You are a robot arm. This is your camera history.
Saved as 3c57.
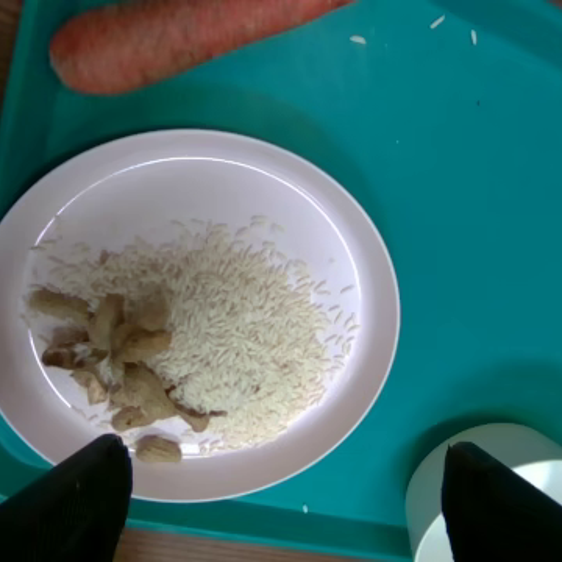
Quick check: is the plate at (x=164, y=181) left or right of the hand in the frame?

left

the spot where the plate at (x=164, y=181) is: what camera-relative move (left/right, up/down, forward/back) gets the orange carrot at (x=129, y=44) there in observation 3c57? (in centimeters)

0.2 right, then 3.8 down, then 4.2 forward

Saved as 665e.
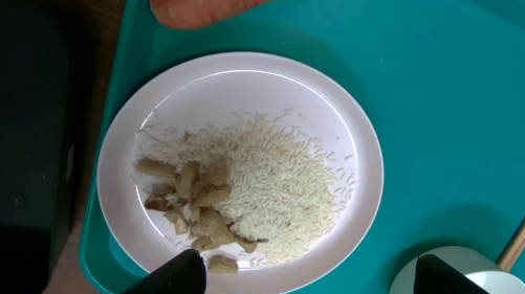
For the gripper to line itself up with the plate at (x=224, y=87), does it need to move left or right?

left

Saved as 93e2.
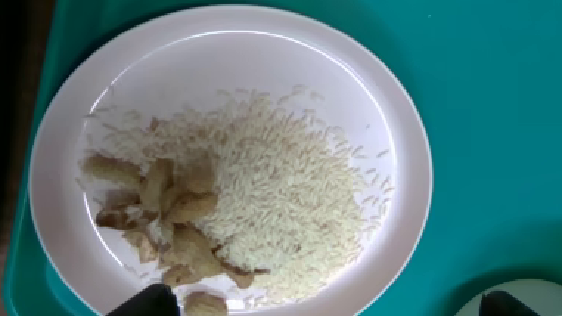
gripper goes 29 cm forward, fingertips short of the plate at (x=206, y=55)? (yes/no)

no

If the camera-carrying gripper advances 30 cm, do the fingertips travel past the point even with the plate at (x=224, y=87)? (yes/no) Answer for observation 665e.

yes

